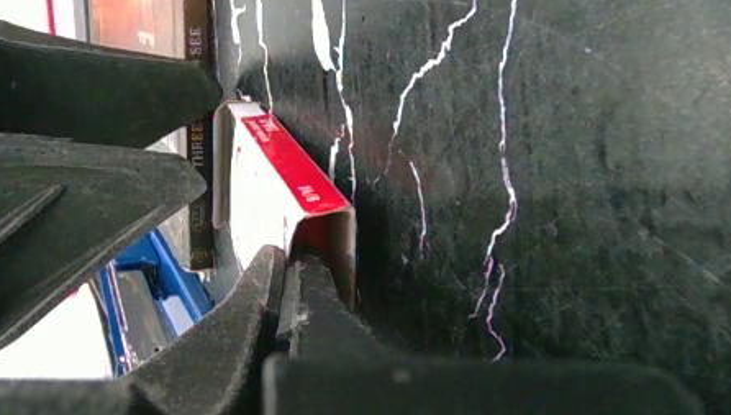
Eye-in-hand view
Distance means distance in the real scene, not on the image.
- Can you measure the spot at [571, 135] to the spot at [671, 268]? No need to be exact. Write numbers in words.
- Two centimetres
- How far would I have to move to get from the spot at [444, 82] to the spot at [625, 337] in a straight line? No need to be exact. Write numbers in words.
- Five centimetres
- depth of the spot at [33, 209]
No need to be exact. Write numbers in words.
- Seventeen centimetres
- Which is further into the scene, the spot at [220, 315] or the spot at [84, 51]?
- The spot at [84, 51]
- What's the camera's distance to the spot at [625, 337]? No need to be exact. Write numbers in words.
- Nine centimetres
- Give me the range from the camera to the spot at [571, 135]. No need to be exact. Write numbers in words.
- Nine centimetres
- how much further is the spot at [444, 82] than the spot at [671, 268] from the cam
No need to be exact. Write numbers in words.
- Four centimetres
